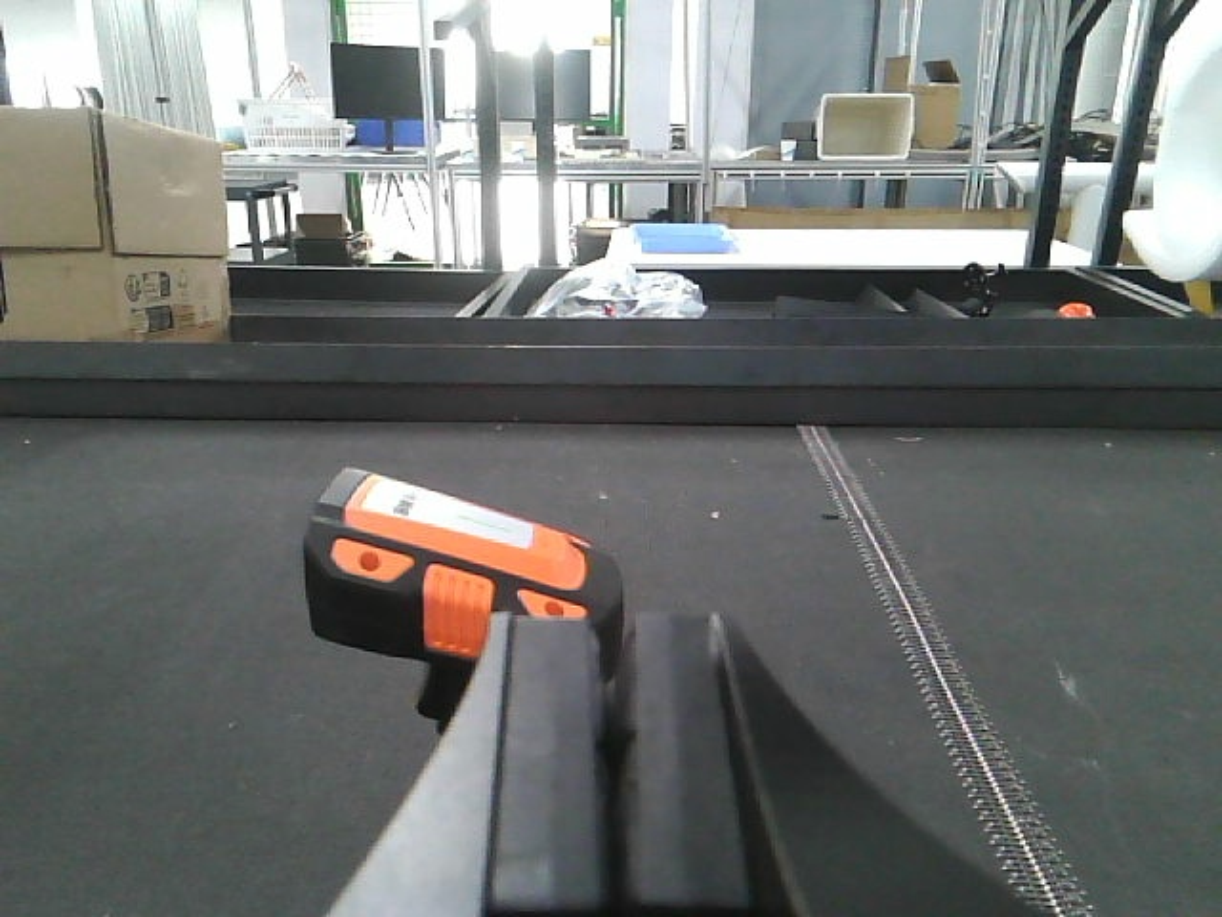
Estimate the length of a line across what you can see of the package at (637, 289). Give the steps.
Physical size ≈ 27.3 cm
Edges: (548, 289), (699, 289)
Size in the image = 699 - 548 = 151 px
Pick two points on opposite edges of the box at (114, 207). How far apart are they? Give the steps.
Physical size ≈ 21.9 cm
Edges: (114, 115), (114, 339)
Size in the image = 339 - 115 = 224 px
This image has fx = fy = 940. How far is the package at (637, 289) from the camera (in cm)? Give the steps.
Depth = focal length · physical size / size in the image = 940 · 27.3 / 151 = 169.9 cm
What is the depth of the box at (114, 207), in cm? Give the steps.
Depth = focal length · physical size / size in the image = 940 · 21.9 / 224 = 91.9 cm
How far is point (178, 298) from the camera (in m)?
1.066
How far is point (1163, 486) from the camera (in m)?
0.785
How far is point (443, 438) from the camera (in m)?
0.901
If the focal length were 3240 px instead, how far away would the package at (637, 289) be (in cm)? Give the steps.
Depth = focal length · physical size / size in the image = 3240 · 27.3 / 151 = 585.8 cm
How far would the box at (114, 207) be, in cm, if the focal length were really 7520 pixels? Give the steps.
Depth = focal length · physical size / size in the image = 7520 · 21.9 / 224 = 735.2 cm
